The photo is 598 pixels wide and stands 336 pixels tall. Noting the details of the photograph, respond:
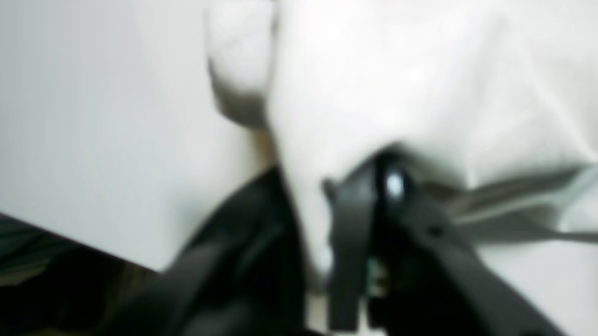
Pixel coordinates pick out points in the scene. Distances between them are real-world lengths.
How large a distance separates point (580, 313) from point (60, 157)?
0.224m

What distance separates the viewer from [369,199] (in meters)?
0.100

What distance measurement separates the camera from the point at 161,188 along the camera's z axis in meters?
0.208

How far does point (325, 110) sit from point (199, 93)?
0.365ft

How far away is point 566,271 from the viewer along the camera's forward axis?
165 millimetres

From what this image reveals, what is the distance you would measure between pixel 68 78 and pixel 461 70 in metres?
0.175

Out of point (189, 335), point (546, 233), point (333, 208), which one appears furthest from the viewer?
point (546, 233)

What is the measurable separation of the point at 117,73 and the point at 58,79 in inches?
1.16

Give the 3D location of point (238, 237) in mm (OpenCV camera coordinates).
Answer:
(-11, 13, 88)

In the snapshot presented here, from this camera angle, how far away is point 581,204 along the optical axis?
0.159m

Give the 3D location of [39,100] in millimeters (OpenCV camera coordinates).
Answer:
(-116, -30, 223)

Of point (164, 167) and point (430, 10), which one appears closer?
point (430, 10)

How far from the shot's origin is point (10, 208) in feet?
0.742

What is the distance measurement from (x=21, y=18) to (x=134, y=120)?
72 millimetres

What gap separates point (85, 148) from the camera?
0.713ft

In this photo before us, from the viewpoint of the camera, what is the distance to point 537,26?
159 millimetres

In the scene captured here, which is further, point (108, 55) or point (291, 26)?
point (108, 55)

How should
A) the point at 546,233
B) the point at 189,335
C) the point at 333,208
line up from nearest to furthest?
the point at 189,335, the point at 333,208, the point at 546,233

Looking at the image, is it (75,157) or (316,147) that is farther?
(75,157)

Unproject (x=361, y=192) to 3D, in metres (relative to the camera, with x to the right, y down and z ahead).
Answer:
(0.013, 0.005, 0.100)

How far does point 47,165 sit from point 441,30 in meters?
0.183

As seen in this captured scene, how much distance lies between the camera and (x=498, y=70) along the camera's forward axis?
5.08 inches

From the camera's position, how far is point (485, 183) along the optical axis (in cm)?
12.8
